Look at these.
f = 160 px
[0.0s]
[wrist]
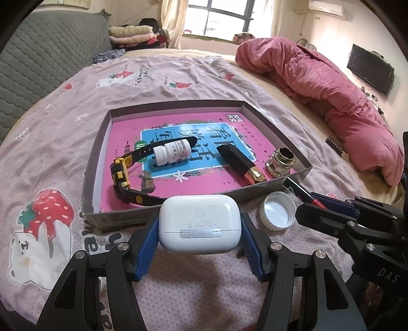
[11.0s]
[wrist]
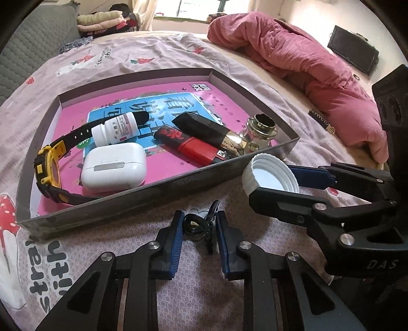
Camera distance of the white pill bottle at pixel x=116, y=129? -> approximately 5 in
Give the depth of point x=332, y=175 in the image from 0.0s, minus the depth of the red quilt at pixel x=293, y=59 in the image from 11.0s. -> -6 in
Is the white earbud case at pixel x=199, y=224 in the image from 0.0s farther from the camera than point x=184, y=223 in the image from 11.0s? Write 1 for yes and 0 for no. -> 0
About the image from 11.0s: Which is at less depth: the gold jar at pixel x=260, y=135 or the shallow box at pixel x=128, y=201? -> the shallow box
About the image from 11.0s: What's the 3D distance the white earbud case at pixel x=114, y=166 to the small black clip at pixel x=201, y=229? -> approximately 3 in
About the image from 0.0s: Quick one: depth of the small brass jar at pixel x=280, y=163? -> approximately 8 in
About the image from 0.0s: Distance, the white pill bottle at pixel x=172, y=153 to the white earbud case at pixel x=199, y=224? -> approximately 5 in
